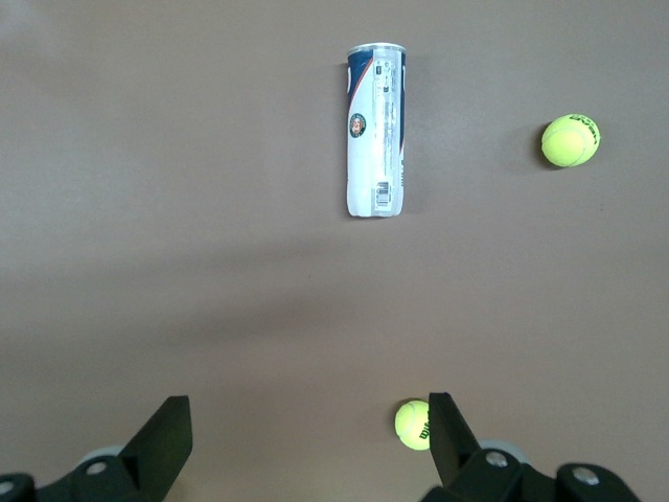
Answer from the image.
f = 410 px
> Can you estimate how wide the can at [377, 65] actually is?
7.1 cm
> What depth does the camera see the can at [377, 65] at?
49.3 cm
